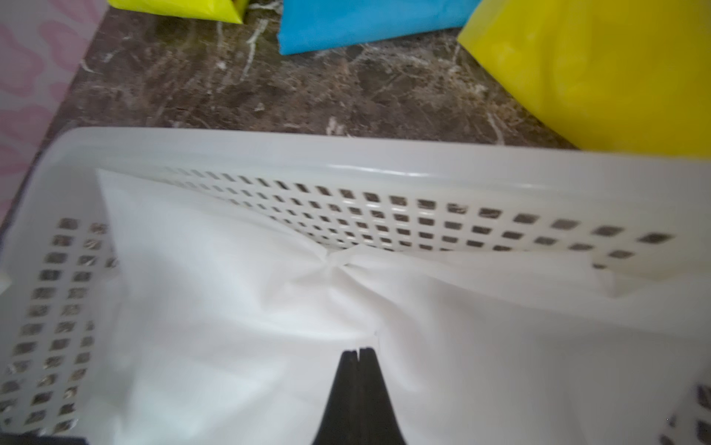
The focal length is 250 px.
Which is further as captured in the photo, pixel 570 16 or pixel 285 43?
pixel 285 43

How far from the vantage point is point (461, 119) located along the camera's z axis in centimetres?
18.5

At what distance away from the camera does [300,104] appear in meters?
0.234

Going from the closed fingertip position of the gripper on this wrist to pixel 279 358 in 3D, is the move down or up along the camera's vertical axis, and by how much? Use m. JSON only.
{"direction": "down", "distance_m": 0.027}

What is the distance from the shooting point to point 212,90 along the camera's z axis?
10.87 inches

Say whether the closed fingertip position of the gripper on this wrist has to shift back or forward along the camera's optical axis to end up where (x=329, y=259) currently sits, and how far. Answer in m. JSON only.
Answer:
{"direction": "forward", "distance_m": 0.065}

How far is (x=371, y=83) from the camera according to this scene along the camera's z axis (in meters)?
0.214

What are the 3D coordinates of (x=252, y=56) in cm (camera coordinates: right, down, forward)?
(-10.6, -16.5, 26.5)

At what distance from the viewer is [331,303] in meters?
0.150

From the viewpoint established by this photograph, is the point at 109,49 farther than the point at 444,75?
Yes

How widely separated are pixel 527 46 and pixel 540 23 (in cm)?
1.1

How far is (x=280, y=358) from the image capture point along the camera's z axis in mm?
155

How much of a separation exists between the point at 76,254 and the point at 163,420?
0.114m

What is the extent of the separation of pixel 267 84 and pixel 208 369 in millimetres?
236

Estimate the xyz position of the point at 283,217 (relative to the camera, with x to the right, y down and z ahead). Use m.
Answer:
(-0.040, -0.003, 0.145)

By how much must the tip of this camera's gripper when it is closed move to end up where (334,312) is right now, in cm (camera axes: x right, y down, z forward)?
(-1.1, -0.1, 5.5)

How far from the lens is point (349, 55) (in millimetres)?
227

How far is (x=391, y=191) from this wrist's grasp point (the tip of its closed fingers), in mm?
64

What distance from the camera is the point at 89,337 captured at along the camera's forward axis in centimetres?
17.3

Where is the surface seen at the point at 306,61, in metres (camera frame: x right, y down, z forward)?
(-0.044, -0.145, 0.241)

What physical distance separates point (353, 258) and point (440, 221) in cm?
6.4

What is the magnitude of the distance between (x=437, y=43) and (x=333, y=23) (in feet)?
0.296

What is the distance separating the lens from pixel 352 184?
102 millimetres

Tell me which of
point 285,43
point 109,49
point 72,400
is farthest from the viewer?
point 109,49

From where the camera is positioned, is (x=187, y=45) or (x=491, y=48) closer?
(x=491, y=48)

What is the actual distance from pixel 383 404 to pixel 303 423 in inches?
4.21

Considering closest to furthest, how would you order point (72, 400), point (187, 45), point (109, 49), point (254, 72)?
point (72, 400)
point (254, 72)
point (187, 45)
point (109, 49)
